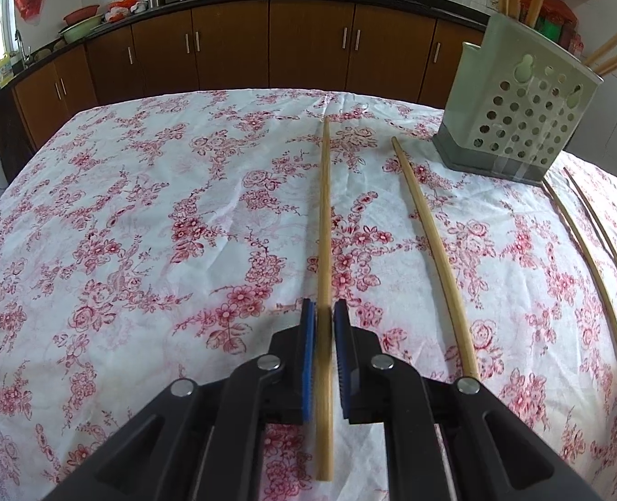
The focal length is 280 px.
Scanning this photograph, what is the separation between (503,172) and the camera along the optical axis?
20.9cm

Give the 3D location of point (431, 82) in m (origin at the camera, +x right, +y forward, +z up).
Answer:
(0.596, 1.093, 0.825)

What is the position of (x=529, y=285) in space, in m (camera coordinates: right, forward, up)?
(0.145, 0.142, -0.025)

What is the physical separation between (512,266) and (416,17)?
4.231 ft

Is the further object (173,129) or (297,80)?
(297,80)

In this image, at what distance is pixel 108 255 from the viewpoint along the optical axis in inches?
5.70

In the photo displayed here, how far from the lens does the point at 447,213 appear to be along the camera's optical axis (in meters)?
0.18

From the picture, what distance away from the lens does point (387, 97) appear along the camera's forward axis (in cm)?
120.1

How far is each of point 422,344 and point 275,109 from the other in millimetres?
250

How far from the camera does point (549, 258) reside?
0.15 meters

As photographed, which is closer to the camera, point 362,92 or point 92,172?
point 92,172

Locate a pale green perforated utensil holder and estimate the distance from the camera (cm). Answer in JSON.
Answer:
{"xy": [520, 117], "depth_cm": 16.0}

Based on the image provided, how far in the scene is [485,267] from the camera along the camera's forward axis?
150mm

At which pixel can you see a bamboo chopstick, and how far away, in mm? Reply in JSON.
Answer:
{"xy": [324, 226], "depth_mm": 163}

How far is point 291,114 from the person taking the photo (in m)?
0.25

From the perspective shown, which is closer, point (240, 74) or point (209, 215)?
point (209, 215)

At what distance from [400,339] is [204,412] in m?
0.09

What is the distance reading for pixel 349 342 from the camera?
9.2cm

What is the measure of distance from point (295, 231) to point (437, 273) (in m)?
0.09
